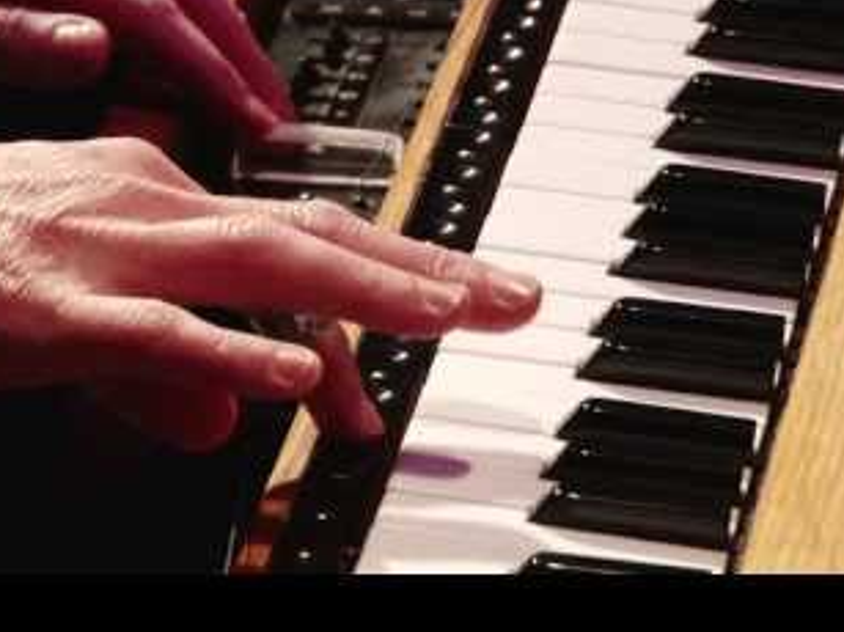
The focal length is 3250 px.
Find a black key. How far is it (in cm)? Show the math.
Pixel: (680, 372)
Edges: (584, 364), (776, 380)
Size in the image = sqrt((776 - 584)**2 + (380 - 364)**2) = 193 px
Actual size ~ 5.2 cm
Distance from the camera = focal length * actual size / size in the image = 3250 * 5.2 / 193 = 87.6 cm
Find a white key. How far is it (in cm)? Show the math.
Pixel: (493, 539)
Edges: (369, 534), (724, 556)
Size in the image = sqrt((724 - 369)**2 + (556 - 534)**2) = 356 px
Actual size ~ 9.3 cm
Distance from the camera = focal length * actual size / size in the image = 3250 * 9.3 / 356 = 84.9 cm
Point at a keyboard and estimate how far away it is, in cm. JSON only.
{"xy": [636, 207], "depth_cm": 93.5}
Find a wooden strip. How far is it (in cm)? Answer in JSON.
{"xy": [411, 168], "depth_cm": 96.7}
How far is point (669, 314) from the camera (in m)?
0.90
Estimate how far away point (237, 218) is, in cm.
87.3
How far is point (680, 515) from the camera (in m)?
0.84
